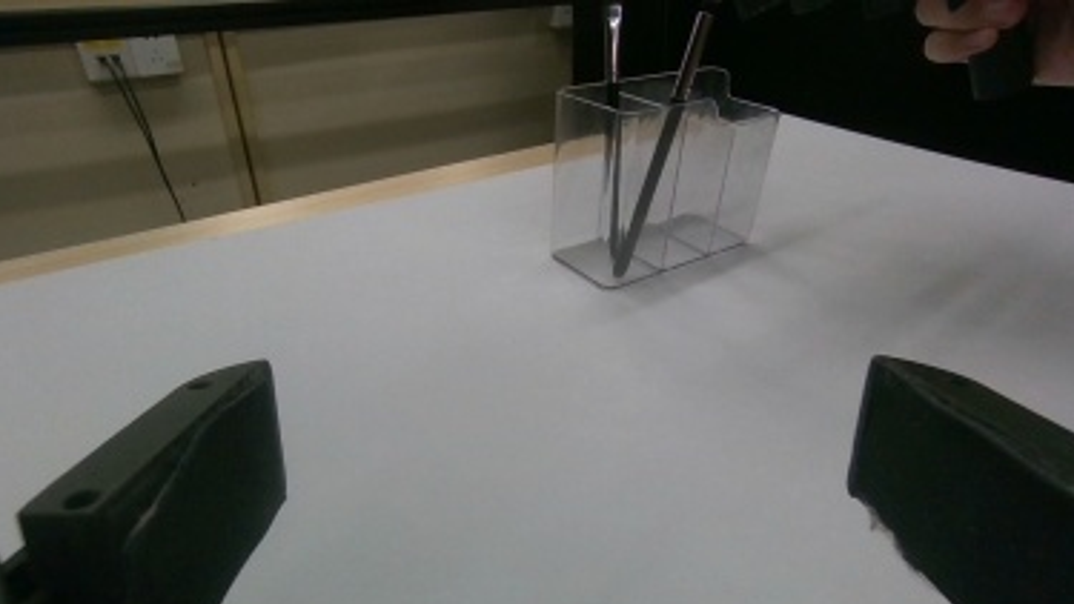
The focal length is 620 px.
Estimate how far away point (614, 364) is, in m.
0.300
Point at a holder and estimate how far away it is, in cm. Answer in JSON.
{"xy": [663, 164], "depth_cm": 32.9}
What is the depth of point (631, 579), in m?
0.202
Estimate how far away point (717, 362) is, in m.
0.301
